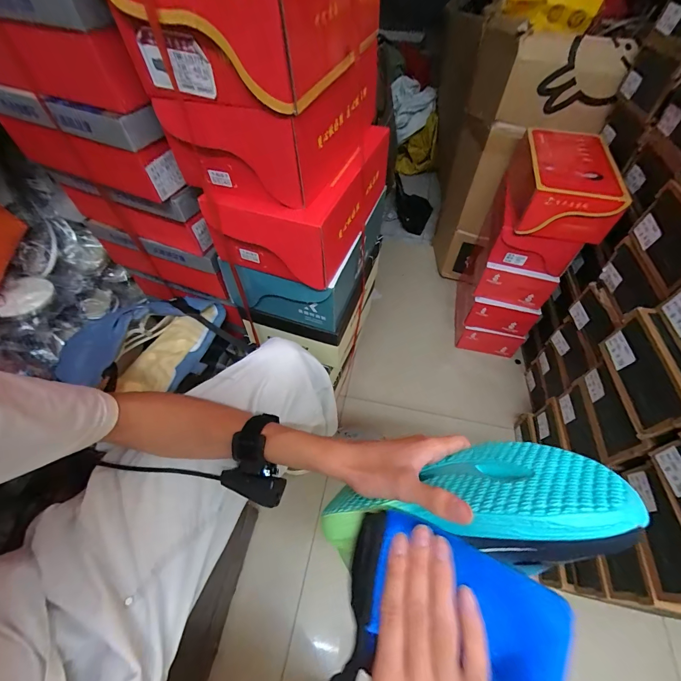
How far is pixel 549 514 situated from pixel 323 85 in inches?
18.52

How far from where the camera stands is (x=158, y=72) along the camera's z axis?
345mm

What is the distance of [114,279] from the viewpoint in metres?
0.824

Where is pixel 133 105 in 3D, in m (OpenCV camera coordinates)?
(-0.245, -0.278, 0.383)

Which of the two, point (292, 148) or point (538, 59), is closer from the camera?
point (292, 148)

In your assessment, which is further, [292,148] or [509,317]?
[509,317]

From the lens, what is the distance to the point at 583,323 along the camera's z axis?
0.759m

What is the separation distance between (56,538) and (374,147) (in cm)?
66.4

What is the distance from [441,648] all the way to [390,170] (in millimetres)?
1627

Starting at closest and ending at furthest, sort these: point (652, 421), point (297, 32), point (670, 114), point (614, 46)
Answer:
1. point (297, 32)
2. point (652, 421)
3. point (670, 114)
4. point (614, 46)

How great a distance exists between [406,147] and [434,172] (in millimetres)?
210

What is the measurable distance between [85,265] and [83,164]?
344 mm

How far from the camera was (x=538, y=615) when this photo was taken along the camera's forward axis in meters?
0.219

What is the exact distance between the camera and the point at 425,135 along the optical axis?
1570mm

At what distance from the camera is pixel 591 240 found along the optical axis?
28.75 inches

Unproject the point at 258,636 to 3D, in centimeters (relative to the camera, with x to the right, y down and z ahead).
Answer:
(-18.7, 67.9, 74.1)

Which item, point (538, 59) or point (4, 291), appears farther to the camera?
point (538, 59)

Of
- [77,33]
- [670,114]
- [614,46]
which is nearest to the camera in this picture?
[77,33]

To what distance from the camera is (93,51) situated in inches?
13.42

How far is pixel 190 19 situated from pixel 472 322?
3.060ft

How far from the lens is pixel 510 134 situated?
907mm

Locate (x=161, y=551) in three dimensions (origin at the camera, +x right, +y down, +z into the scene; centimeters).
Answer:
(-20.4, 24.0, 36.9)

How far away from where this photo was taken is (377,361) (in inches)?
41.44
